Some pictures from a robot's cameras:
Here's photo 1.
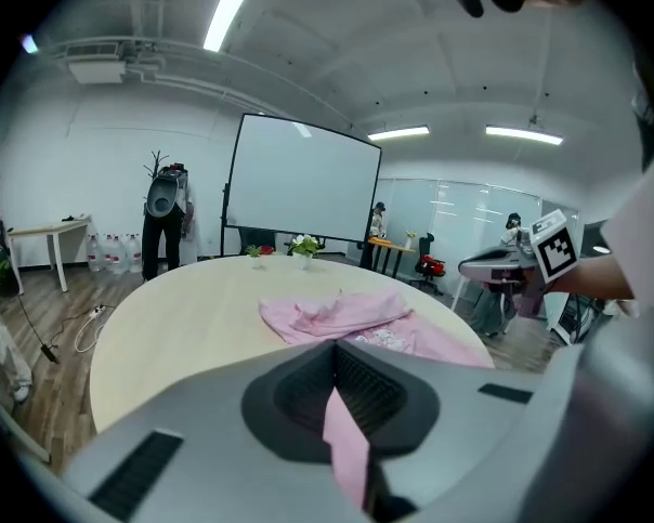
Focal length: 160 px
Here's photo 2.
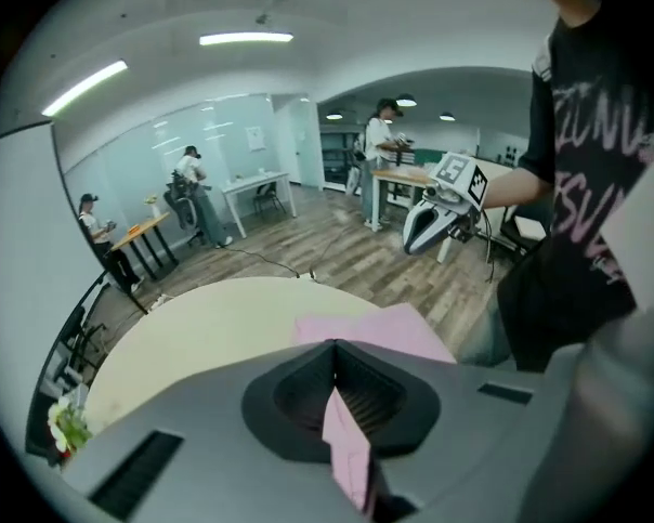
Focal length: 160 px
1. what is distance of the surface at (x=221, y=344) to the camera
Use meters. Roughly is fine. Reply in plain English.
Looking through the camera, the surface at (x=221, y=344) is about 0.3 metres away.
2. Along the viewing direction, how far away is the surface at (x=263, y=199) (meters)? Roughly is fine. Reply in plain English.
The surface at (x=263, y=199) lies at roughly 2.8 metres from the camera.
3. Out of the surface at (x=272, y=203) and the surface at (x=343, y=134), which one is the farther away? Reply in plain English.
Of the surface at (x=272, y=203) and the surface at (x=343, y=134), the one sitting further away is the surface at (x=343, y=134).
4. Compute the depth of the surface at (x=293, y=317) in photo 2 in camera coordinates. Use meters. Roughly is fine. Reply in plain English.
From where the picture was taken, the surface at (x=293, y=317) in photo 2 is about 0.3 metres away.
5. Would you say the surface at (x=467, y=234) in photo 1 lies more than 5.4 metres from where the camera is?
no
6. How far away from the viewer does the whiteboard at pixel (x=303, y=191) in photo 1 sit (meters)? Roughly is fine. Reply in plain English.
The camera sees the whiteboard at pixel (x=303, y=191) in photo 1 at a depth of 1.2 metres.
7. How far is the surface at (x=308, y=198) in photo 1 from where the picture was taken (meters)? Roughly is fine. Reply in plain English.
The surface at (x=308, y=198) in photo 1 appears at a camera distance of 1.2 metres.
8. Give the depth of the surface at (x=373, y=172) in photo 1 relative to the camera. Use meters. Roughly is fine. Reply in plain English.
In camera coordinates, the surface at (x=373, y=172) in photo 1 has a depth of 1.3 metres.
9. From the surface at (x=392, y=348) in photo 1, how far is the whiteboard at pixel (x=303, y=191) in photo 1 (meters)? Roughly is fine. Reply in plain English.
The distance separating the surface at (x=392, y=348) in photo 1 and the whiteboard at pixel (x=303, y=191) in photo 1 is roughly 1.2 metres.
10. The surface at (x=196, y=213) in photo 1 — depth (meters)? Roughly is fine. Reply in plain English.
The surface at (x=196, y=213) in photo 1 lies at roughly 2.2 metres from the camera.
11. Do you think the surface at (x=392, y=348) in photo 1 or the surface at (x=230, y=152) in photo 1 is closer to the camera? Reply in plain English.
The nearer to the camera, of the surface at (x=392, y=348) in photo 1 and the surface at (x=230, y=152) in photo 1, is the surface at (x=392, y=348) in photo 1.
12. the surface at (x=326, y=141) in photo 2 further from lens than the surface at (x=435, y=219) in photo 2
yes
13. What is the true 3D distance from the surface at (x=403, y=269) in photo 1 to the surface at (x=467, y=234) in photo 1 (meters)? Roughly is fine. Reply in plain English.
The estimated distance from the surface at (x=467, y=234) in photo 1 to the surface at (x=403, y=269) in photo 1 is 1.6 metres.
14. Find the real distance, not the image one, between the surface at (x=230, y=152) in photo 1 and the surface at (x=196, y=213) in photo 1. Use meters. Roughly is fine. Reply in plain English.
In the real scene, the surface at (x=230, y=152) in photo 1 and the surface at (x=196, y=213) in photo 1 are separated by 1.2 metres, point to point.
